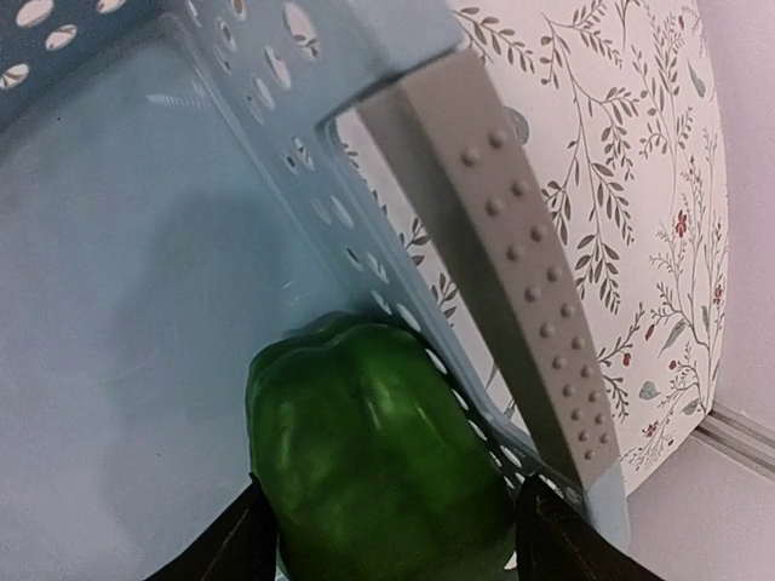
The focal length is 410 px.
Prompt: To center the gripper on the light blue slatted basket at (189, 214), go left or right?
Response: left

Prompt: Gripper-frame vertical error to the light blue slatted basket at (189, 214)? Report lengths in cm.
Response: up by 6.1

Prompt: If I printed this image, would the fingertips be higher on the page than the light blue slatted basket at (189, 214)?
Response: no

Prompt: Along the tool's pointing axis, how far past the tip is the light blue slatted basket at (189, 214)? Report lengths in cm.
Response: 4.0

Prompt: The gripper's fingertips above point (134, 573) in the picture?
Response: yes

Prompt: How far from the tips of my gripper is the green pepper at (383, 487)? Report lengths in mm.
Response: 18

